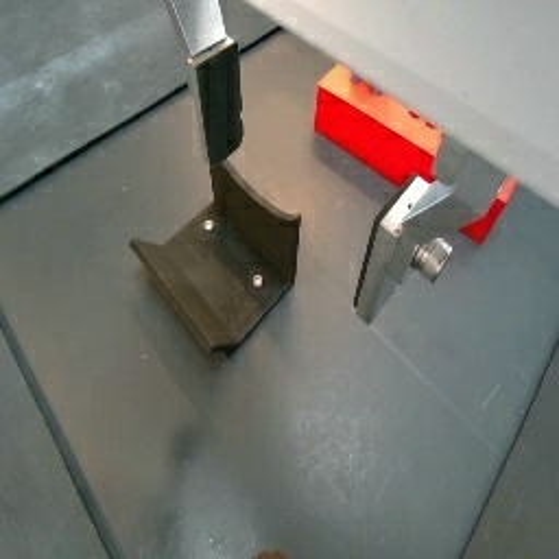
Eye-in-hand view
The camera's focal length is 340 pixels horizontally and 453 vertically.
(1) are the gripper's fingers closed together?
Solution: no, they're apart
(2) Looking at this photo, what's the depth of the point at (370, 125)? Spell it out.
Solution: Three hundred ninety-three millimetres.
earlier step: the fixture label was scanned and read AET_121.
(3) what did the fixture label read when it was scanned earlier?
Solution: AET_121
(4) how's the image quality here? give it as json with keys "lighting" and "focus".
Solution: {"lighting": "moderate, with soft shadows", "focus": "slightly soft"}
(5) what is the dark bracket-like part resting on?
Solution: it's resting on the flat grey surface.
